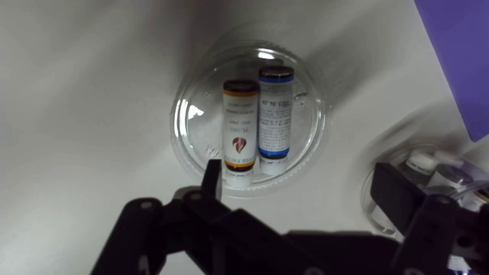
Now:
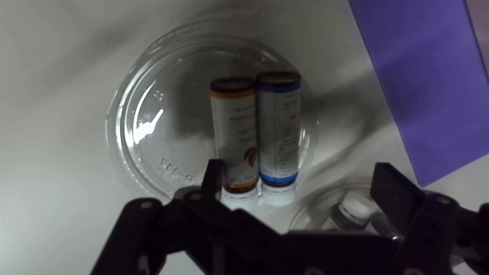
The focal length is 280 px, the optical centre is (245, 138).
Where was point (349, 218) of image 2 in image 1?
[417, 170]
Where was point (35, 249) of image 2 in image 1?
hidden
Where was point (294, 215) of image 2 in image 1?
[368, 175]
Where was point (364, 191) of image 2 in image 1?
[427, 149]
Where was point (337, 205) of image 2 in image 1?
[404, 162]
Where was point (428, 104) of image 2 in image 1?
[478, 71]
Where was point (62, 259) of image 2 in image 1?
hidden
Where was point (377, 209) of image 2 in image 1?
[440, 161]
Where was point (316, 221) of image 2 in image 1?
hidden
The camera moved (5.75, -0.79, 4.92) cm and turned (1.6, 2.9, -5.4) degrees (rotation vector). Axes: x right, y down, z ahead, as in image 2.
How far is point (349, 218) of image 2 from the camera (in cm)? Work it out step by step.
In image 1: (417, 170)
Lens distortion: small
Corrected for the turn = (417, 170) rotated by (-1.6, -2.9, 5.4) degrees = (395, 192)
Disparity in x = 395 - 349 = 46 px
Pixels from centre = 395 - 245 = 150 px
Depth = (focal length × move right - pixels from centre × move ahead) / disparity = (280 × 5.75 - 150 × 4.92) / 46 = (1610 - 738) / 46 = 872 / 46 = 19.0 cm
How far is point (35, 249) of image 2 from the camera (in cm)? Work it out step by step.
In image 1: hidden, so can't triangulate
Depth ≈ 19.2 cm
